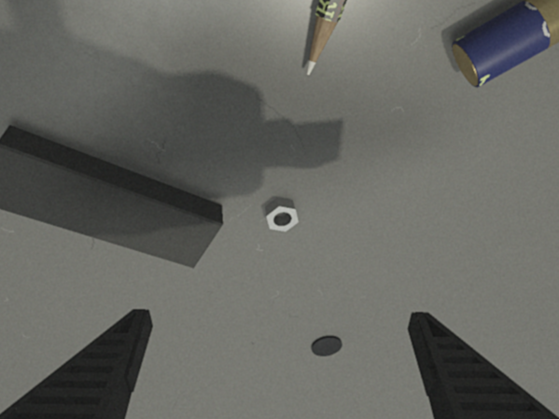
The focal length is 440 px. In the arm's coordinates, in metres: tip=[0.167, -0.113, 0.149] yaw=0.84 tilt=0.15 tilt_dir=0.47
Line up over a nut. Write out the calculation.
Nut: at (284, 219)
Where the gripper would land: (256, 182)
Error right in the picture: about 0.012 m
Error up in the picture: about -0.019 m
Picture right, in the arm's axes = (cos(yaw), sin(yaw)) = (cos(0.84), sin(0.84)) = (0.667, 0.745)
Picture up, in the arm's axes = (-sin(yaw), cos(yaw)) = (-0.745, 0.667)
Move = error right * picture right + error up * picture up = 0.012 * (0.667, 0.745) + (-0.019) * (-0.745, 0.667) = (0.022, -0.004) m
Goal = tip + move = (0.167, -0.113) + (0.022, -0.004) = (0.189, -0.117) m
Length of the move = sqrt(0.022^2 + (-0.004)^2) = 0.022 m
Lined up already (within 0.02 m)? 0.022 >= 0.02, so no
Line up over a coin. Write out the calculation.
Coin: at (327, 345)
Where the gripper would land: (256, 182)
Error right in the picture: about 0.039 m
Error up in the picture: about -0.121 m
Picture right, in the arm's axes = (cos(yaw), sin(yaw)) = (cos(0.84), sin(0.84)) = (0.667, 0.745)
Picture up, in the arm's axes = (-sin(yaw), cos(yaw)) = (-0.745, 0.667)
Move = error right * picture right + error up * picture up = 0.039 * (0.667, 0.745) + (-0.121) * (-0.745, 0.667) = (0.116, -0.052) m
Goal = tip + move = (0.167, -0.113) + (0.116, -0.052) = (0.283, -0.165) m
Length of the move = sqrt(0.116^2 + (-0.052)^2) = 0.127 m
Lined up already (within 0.02 m)? 0.127 >= 0.02, so no
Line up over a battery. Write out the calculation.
Battery: at (515, 34)
Where the gripper would land: (256, 182)
Error right in the picture: about 0.085 m
Error up in the picture: about 0.063 m
Picture right, in the arm's axes = (cos(yaw), sin(yaw)) = (cos(0.84), sin(0.84)) = (0.667, 0.745)
Picture up, in the arm's axes = (-sin(yaw), cos(yaw)) = (-0.745, 0.667)
Move = error right * picture right + error up * picture up = 0.085 * (0.667, 0.745) + 0.063 * (-0.745, 0.667) = (0.010, 0.105) m
Goal = tip + move = (0.167, -0.113) + (0.010, 0.105) = (0.177, -0.008) m
Length of the move = sqrt(0.010^2 + 0.105^2) = 0.105 m
Lined up already (within 0.02 m)? 0.105 >= 0.02, so no
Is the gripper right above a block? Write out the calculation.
Block: at (98, 199)
Where the gripper would land: (256, 182)
Error right in the picture: about -0.060 m
Error up in the picture: about 0.008 m, ignoring height (the point only appears below the landing spot because of the viewpoint)
Picture right, in the arm's axes = (cos(yaw), sin(yaw)) = (cos(0.84), sin(0.84)) = (0.667, 0.745)
Picture up, in the arm's axes = (-sin(yaw), cos(yaw)) = (-0.745, 0.667)
Move = error right * picture right + error up * picture up = -0.060 * (0.667, 0.745) + 0.008 * (-0.745, 0.667) = (-0.046, -0.039) m
Goal = tip + move = (0.167, -0.113) + (-0.046, -0.039) = (0.121, -0.152) m
Length of the move = sqrt((-0.046)^2 + (-0.039)^2) = 0.060 m
Lined up (within 0.02 m)? 0.060 >= 0.02, so no
